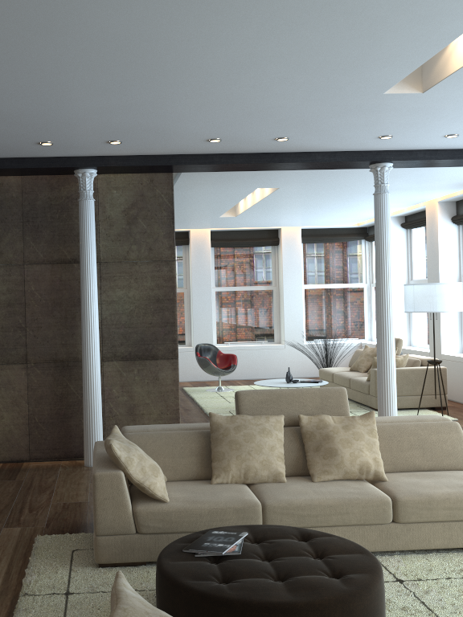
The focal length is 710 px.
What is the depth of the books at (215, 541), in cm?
354.8
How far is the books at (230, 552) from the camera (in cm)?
353.4
